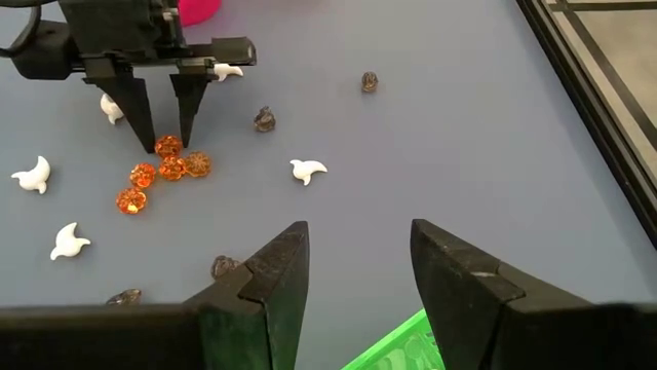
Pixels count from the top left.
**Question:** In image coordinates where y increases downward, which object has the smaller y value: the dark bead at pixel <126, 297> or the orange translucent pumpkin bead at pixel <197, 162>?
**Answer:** the orange translucent pumpkin bead

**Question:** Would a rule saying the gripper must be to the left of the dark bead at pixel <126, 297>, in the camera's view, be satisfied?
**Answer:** no

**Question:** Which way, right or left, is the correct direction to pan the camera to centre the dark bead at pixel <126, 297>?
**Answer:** left

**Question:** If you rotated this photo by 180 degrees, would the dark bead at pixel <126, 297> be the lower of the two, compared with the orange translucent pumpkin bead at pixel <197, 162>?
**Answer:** no

